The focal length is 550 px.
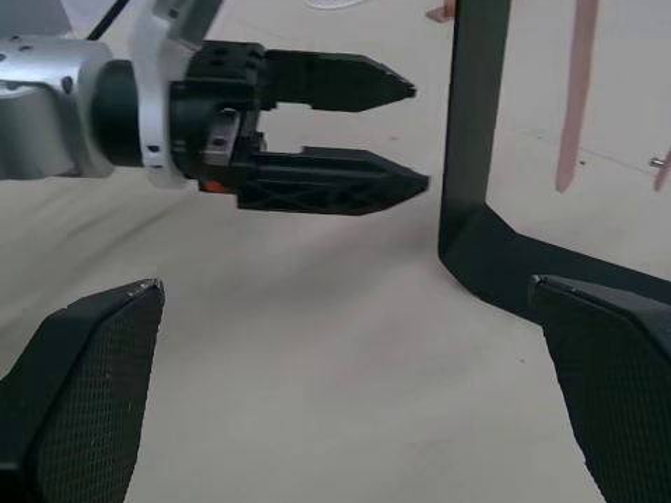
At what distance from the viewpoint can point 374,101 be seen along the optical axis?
280mm

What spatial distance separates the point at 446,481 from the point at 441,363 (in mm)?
53

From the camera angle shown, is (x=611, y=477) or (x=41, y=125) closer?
(x=611, y=477)

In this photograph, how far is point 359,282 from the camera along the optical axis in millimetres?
294

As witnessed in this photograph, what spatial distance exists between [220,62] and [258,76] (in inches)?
0.68

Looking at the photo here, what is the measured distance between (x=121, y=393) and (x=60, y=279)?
28.2cm

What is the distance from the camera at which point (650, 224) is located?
0.980 feet

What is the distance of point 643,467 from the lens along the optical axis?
0.243 ft

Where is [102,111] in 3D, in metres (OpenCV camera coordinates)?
(-0.098, -0.059, 0.224)

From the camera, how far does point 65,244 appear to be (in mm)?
347

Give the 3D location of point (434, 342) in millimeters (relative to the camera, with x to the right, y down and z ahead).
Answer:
(46, 43, 263)

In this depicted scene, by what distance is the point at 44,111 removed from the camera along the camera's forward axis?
0.217 metres

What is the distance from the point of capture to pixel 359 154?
216mm

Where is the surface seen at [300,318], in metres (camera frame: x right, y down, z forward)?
(-0.018, 0.035, 0.281)

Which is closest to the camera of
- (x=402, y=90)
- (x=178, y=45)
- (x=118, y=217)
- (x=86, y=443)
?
(x=86, y=443)

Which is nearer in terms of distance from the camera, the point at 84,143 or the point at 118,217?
the point at 84,143

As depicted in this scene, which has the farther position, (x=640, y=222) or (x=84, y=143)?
(x=640, y=222)

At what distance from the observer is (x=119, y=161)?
9.41 inches

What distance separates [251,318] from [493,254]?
0.413 ft

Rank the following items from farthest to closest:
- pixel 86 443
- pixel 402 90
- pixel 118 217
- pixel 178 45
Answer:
1. pixel 118 217
2. pixel 402 90
3. pixel 178 45
4. pixel 86 443

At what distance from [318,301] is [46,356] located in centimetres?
22.4

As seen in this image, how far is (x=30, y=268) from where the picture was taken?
1.097 ft

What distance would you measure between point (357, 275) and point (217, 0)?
15.8cm
